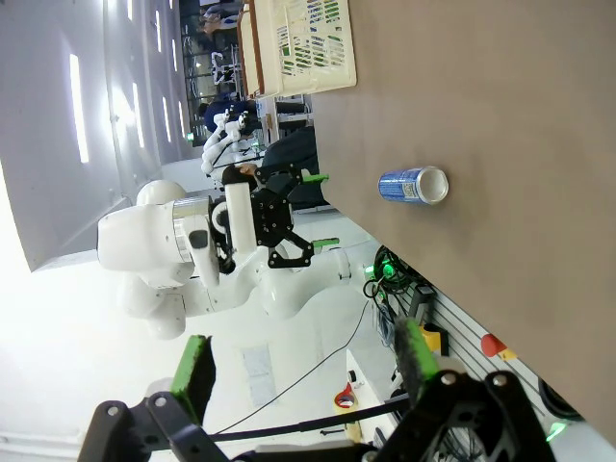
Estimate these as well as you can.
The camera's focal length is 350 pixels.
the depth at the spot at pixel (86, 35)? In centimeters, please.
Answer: About 257 centimeters.
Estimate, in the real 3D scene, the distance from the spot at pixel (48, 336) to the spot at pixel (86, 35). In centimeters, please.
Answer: They're about 286 centimeters apart.
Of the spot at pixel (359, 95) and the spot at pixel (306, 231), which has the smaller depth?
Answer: Should be the spot at pixel (359, 95).
